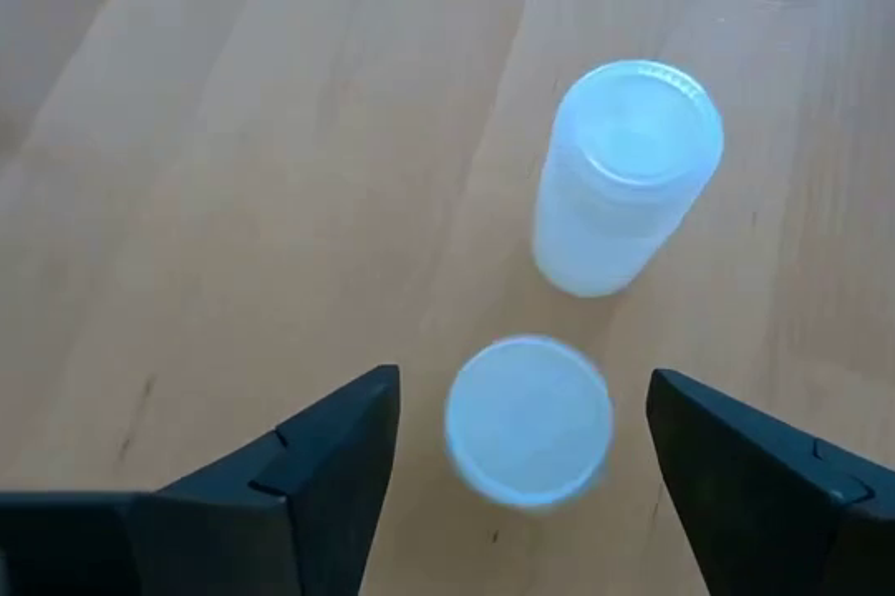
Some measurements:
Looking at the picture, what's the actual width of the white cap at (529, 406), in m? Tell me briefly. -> Something like 0.027 metres.
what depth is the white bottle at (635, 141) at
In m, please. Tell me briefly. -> 0.098 metres, roughly.
